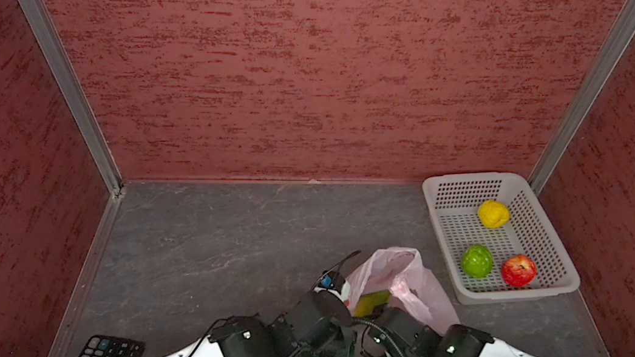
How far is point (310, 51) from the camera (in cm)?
96.4
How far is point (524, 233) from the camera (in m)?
1.089
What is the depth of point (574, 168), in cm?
111.3
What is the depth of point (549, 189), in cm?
122.1
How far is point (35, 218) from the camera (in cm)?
91.4
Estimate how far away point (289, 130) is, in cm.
112.7
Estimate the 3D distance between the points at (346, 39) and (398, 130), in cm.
28.4
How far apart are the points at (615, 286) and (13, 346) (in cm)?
125.1
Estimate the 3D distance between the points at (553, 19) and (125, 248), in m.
1.095
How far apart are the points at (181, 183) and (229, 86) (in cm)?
34.1
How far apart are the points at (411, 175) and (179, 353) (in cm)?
92.1
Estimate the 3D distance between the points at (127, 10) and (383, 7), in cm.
52.3
